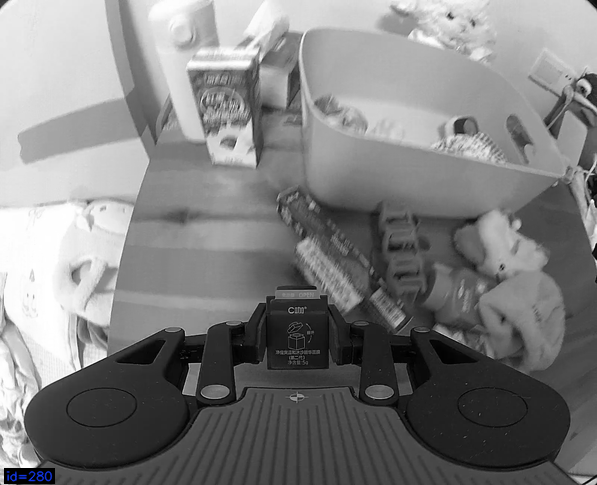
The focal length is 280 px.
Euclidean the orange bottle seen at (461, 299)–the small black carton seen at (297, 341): 6.4 inches
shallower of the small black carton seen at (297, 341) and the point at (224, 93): The small black carton seen at (297, 341)
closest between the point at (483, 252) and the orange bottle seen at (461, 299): The orange bottle seen at (461, 299)
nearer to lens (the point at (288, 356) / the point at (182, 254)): The point at (288, 356)
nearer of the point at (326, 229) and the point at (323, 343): The point at (323, 343)
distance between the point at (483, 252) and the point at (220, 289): 10.5 inches
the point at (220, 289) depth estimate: 9.8 inches
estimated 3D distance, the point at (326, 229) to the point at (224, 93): 6.1 inches
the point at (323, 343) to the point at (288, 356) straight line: 0.7 inches
